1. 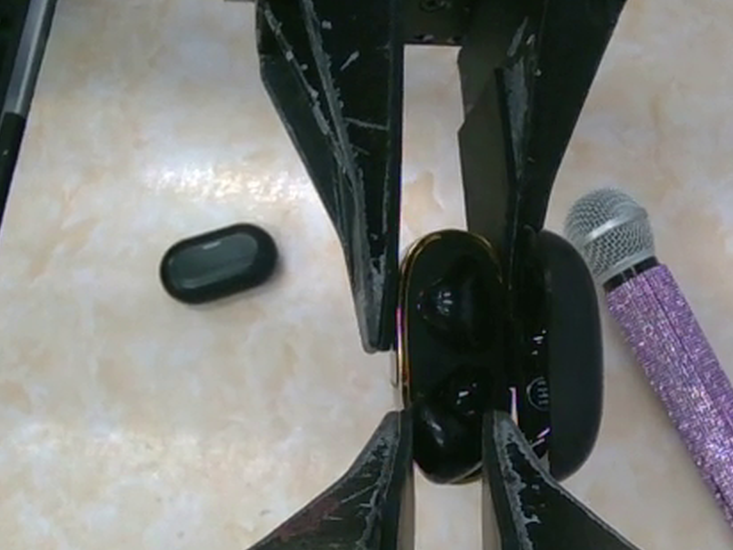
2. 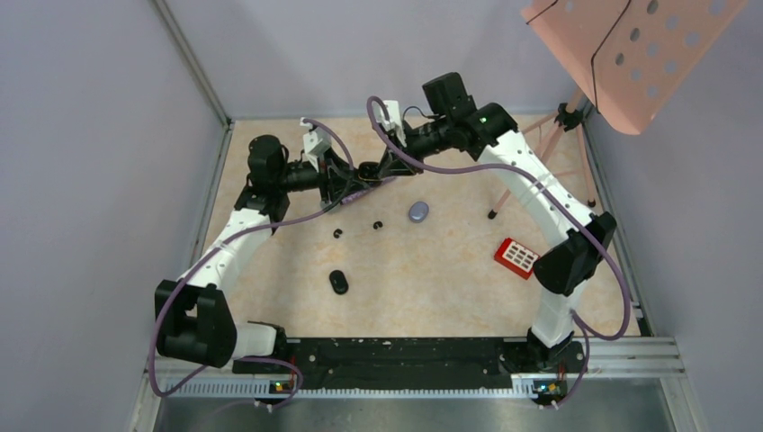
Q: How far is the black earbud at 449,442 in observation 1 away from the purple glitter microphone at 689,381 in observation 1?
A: ~301 mm
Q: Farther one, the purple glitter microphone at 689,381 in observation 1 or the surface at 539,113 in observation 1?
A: the purple glitter microphone at 689,381 in observation 1
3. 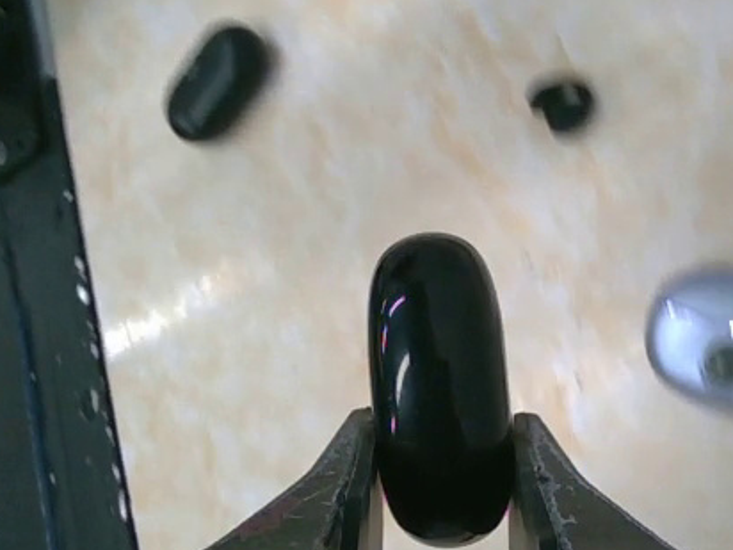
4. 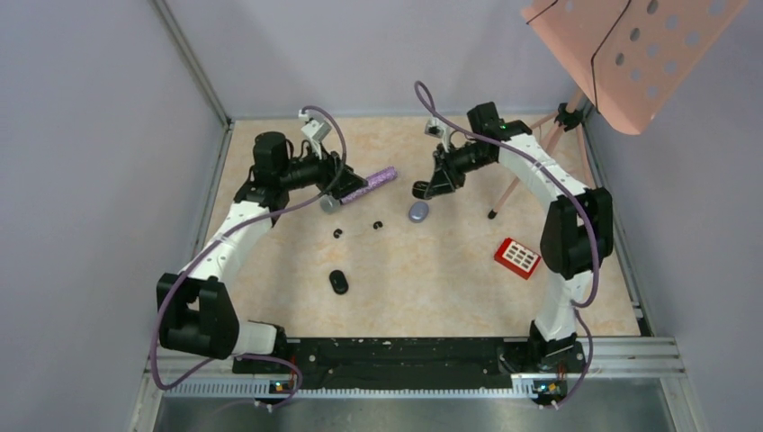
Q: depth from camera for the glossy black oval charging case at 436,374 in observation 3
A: 120 mm.
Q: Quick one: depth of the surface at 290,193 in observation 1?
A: Approximately 486 mm.
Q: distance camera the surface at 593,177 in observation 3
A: It's roughly 299 mm from the lens.
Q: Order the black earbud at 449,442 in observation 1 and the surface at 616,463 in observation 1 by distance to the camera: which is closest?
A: Pretty sure it's the black earbud at 449,442 in observation 1.
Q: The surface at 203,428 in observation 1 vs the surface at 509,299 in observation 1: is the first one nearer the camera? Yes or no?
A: no
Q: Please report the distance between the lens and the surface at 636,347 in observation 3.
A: Roughly 280 mm.
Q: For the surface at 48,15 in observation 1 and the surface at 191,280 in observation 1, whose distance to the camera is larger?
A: I think the surface at 48,15 in observation 1.
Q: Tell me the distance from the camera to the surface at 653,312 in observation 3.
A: The camera is 259 mm from the surface at 653,312 in observation 3.
